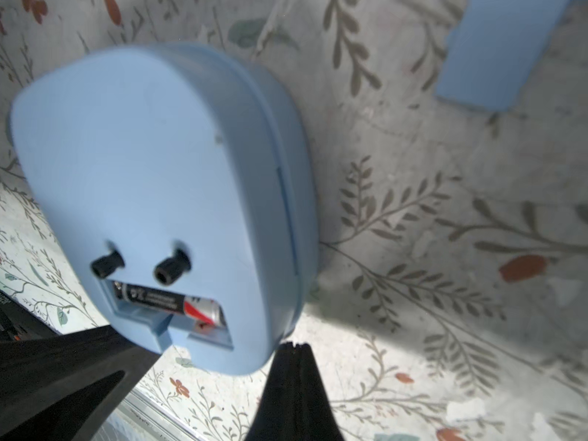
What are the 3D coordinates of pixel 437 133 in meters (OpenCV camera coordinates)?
(0.040, -0.022, 0.067)

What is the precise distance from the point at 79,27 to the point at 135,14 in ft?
0.113

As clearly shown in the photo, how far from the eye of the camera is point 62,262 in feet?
0.661

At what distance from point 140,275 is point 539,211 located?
115 millimetres

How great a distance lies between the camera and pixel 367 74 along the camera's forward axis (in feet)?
0.225

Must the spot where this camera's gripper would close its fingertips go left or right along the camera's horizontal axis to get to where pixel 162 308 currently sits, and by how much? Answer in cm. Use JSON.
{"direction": "left", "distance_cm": 4.8}

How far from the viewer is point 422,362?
9.9cm

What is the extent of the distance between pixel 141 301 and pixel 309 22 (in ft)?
0.335

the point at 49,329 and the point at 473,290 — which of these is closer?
the point at 473,290

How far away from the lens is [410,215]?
0.258 feet

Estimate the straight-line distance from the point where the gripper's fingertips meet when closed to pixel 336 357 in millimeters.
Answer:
30

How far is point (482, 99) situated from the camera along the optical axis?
0.060 metres

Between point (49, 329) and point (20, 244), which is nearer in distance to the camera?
point (20, 244)

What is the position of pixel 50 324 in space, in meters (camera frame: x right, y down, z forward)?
(-0.265, 0.106, 0.274)

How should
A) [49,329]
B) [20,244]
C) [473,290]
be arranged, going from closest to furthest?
[473,290]
[20,244]
[49,329]

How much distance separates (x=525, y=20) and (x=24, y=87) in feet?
0.702

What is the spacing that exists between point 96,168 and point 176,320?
56mm

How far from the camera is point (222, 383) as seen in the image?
0.558 feet

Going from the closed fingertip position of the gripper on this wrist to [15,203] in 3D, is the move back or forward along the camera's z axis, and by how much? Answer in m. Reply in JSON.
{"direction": "forward", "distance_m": 0.098}

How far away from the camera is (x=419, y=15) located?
5.9 centimetres

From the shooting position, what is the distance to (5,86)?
0.460ft

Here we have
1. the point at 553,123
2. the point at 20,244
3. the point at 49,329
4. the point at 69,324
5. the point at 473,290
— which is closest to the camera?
the point at 553,123

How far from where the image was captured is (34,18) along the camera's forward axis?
111 mm

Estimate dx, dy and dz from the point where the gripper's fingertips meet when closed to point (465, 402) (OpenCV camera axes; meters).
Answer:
(0.066, 0.018, 0.001)

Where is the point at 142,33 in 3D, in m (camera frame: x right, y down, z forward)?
(-0.057, -0.066, 0.092)

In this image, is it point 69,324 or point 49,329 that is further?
point 49,329

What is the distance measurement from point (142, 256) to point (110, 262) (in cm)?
1.2
